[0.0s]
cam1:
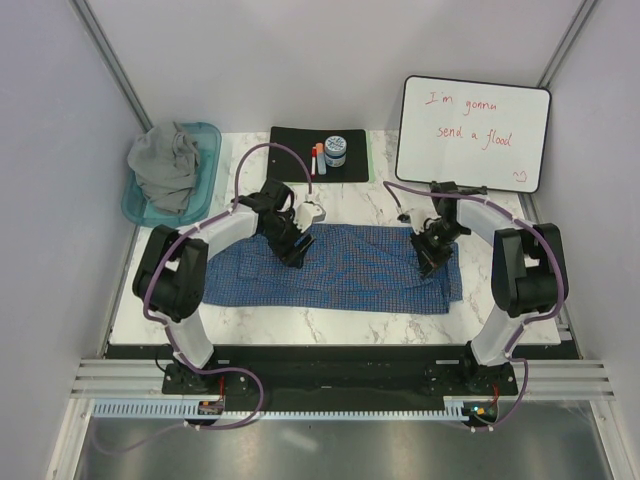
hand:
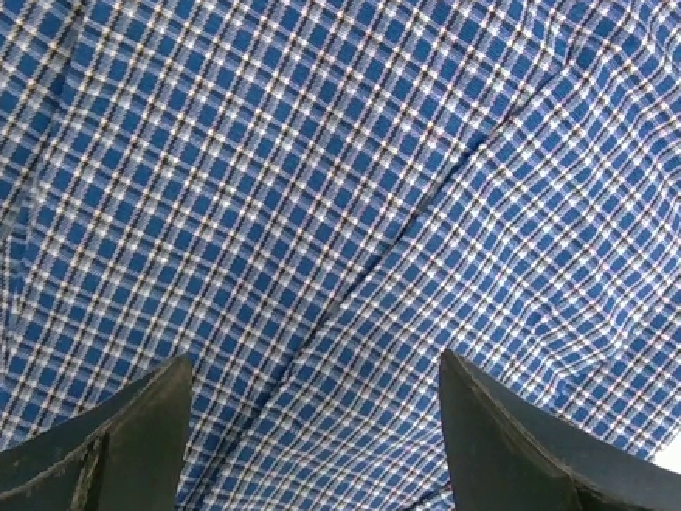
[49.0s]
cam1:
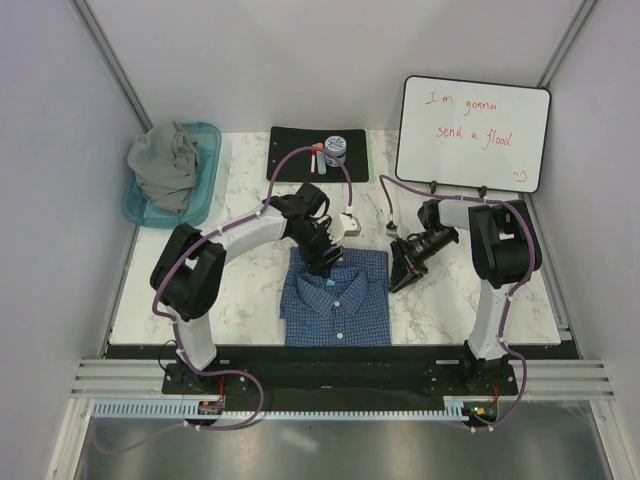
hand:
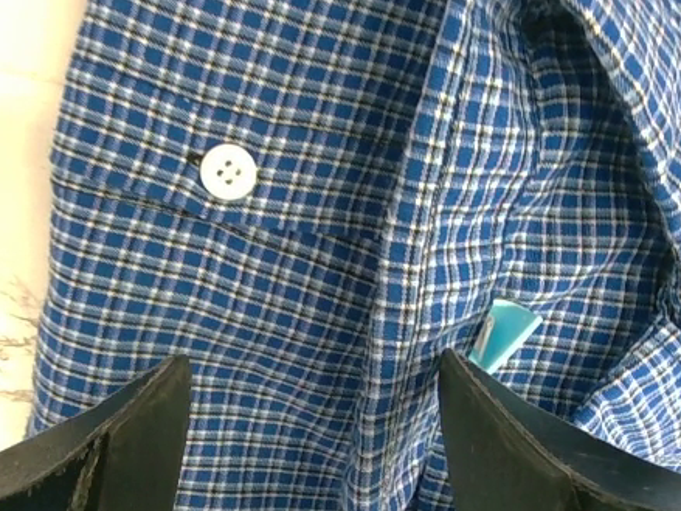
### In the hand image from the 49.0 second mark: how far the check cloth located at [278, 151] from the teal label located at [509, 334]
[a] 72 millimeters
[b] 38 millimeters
[a]

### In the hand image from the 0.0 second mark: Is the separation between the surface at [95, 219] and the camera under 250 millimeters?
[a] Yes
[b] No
[a]

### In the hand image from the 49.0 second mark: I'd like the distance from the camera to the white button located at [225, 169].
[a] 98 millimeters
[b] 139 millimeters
[b]

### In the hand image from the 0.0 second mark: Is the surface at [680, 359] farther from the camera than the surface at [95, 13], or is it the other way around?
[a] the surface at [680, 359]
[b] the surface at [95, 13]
[a]

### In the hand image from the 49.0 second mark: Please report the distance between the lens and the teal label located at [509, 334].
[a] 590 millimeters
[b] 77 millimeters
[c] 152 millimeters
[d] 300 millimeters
[c]

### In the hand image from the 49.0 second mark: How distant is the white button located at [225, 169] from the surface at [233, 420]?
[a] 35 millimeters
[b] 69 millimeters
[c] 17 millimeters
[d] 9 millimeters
[b]

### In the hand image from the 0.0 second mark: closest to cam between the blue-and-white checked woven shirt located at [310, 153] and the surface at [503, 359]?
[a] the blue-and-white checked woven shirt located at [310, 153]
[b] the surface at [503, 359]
[a]

